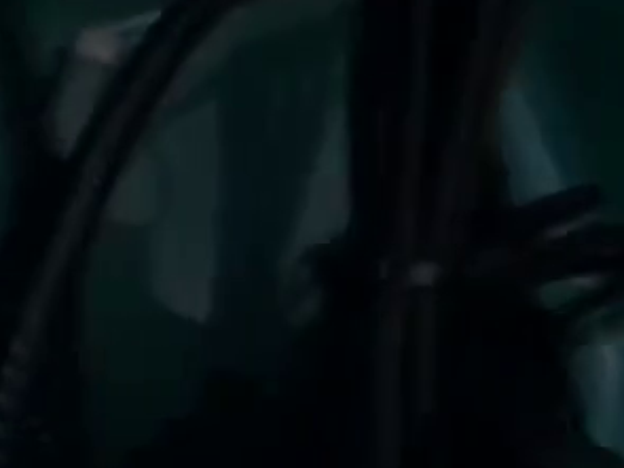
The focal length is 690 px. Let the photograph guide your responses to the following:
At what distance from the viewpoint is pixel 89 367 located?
0.394 feet

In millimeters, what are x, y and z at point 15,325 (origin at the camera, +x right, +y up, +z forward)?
(-48, -15, 110)

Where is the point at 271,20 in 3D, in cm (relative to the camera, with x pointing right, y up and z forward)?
(-0.8, 4.1, 13.5)

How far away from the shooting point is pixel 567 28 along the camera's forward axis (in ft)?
0.496

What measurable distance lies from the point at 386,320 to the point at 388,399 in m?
0.011

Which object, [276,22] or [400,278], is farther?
[276,22]

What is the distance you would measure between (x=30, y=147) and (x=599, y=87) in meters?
0.118

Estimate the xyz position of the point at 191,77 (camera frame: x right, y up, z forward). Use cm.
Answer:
(-2.3, 2.9, 13.1)

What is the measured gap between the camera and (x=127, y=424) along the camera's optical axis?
12.1cm

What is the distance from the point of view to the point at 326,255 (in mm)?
137

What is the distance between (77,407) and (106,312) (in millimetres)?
18

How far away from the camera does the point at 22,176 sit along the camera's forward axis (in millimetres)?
117

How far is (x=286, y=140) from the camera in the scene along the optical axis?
138 mm

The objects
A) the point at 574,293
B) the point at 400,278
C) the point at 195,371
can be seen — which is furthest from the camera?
the point at 574,293

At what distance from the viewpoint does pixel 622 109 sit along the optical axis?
0.502 feet

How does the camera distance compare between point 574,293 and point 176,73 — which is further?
point 574,293

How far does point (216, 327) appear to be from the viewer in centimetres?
12.8

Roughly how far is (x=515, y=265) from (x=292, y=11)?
0.068 m

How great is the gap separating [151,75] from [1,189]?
0.108 ft

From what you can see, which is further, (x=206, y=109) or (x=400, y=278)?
(x=206, y=109)

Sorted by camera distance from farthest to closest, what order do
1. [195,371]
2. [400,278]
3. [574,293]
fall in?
[574,293], [195,371], [400,278]

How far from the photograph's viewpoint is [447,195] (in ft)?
0.337
